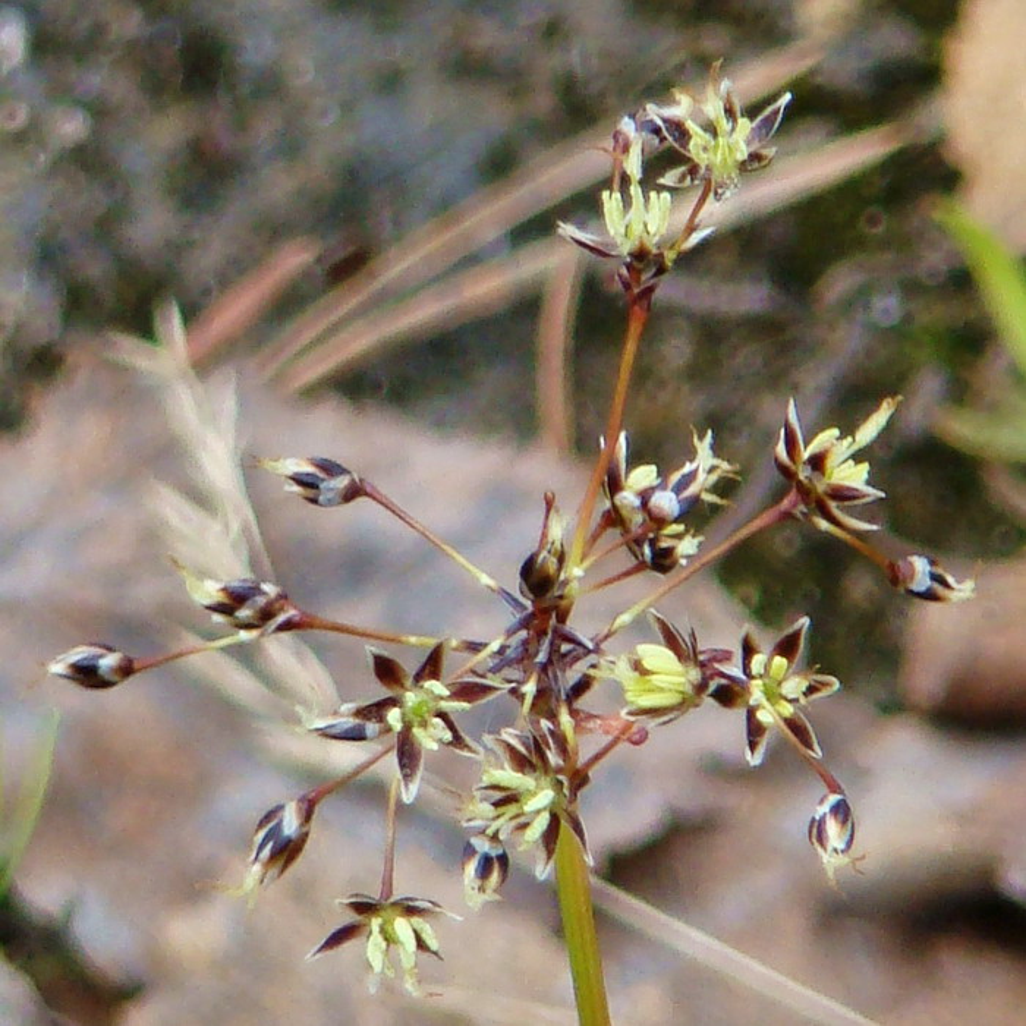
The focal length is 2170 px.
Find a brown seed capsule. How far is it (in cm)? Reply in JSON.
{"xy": [242, 601], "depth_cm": 8.0}
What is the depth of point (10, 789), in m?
0.122
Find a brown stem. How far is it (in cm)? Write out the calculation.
Pixel: (610, 427)
Edge pixels: (575, 565), (645, 301)
Size in the image = √((645 − 575)² + (565 − 301)²) = 273 px
Physical size ≈ 1.1 cm
Distance from the camera = focal length × physical size ÷ size in the image = 2170 × 1.1 ÷ 273 = 8.7 cm
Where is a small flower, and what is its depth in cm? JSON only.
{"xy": [411, 713], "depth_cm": 7.9}
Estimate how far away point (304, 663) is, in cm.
12.4
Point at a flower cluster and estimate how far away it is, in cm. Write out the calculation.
Pixel: (554, 587)
Edge pixels: (320, 953), (789, 96)
Size in the image = √((789 − 320)² + (953 − 96)²) = 977 px
Physical size ≈ 3.7 cm
Distance from the camera = focal length × physical size ÷ size in the image = 2170 × 3.7 ÷ 977 = 8.2 cm
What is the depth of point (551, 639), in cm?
8.0
